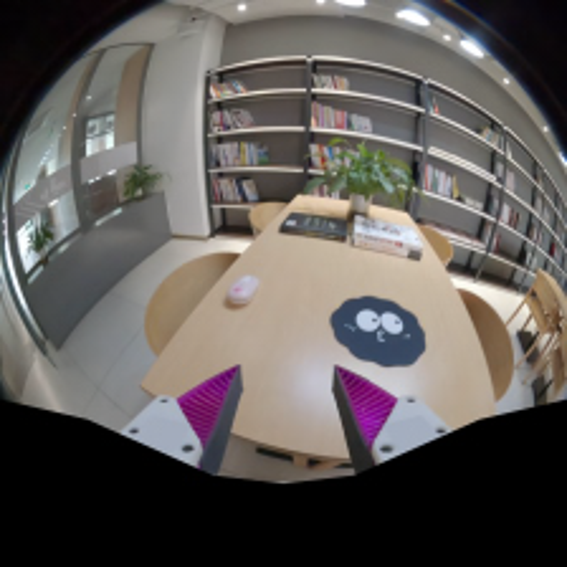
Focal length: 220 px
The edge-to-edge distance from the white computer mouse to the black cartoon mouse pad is 0.184m.
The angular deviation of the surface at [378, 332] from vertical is 90°.
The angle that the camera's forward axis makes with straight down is 54°.
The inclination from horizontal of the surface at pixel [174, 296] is 59°.
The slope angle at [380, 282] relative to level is 0°.
